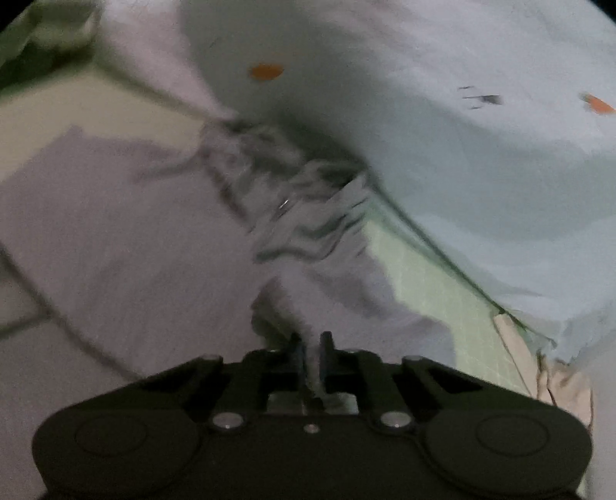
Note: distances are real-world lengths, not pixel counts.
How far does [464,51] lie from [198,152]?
310 millimetres

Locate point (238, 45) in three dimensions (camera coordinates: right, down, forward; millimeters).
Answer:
(-103, -301, 293)

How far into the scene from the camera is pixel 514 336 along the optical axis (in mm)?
413

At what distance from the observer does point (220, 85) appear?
34.6 cm

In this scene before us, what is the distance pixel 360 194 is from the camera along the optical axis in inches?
13.18

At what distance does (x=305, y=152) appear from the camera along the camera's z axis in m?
0.360

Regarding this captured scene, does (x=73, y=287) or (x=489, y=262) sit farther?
(x=489, y=262)

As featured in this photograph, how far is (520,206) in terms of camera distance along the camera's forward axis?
0.305m

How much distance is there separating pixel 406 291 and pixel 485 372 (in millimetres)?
154

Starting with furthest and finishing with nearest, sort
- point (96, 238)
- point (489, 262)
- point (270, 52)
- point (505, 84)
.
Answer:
point (489, 262)
point (270, 52)
point (505, 84)
point (96, 238)

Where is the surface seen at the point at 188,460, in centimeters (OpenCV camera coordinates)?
(-2.3, 3.6, 4.0)

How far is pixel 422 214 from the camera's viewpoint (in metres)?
0.365

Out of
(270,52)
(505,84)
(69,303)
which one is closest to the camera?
(69,303)

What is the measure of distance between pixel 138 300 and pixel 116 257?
0.120 ft

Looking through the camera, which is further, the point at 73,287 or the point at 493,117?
the point at 493,117

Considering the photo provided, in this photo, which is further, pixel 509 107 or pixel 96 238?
pixel 509 107

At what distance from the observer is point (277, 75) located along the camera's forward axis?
0.996 feet

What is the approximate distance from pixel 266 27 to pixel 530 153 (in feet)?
1.171

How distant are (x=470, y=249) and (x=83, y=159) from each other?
49.4 cm

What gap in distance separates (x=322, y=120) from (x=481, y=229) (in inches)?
10.20

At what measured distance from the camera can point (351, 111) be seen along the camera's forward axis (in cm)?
30.1

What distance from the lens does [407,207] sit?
1.205ft

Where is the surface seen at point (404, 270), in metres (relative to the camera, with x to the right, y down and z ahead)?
(0.112, 0.003, 0.347)
